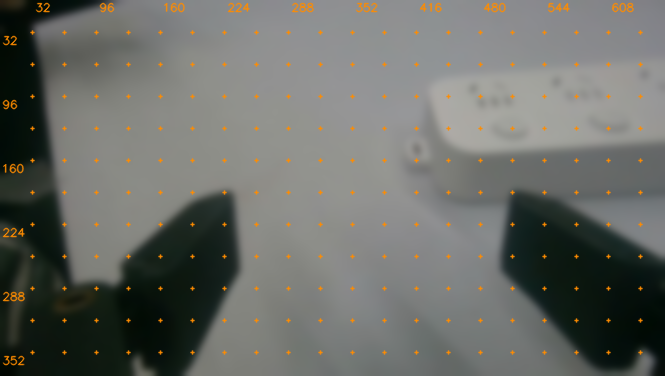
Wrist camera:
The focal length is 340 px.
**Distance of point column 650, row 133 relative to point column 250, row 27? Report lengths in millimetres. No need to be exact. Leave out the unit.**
387

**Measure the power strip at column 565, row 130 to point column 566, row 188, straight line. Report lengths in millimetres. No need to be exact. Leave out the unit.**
27

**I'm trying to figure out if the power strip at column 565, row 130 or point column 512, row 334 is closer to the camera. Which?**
point column 512, row 334

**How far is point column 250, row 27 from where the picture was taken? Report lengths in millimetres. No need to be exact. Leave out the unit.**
404

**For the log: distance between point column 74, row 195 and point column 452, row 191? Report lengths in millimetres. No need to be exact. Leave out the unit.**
220

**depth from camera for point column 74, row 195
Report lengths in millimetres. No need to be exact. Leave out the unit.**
206

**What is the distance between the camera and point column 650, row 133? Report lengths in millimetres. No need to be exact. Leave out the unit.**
148

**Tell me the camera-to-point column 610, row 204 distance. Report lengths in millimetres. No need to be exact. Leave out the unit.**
159

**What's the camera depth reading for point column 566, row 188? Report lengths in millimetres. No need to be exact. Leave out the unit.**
160

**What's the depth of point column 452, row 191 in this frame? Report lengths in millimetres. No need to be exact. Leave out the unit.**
167

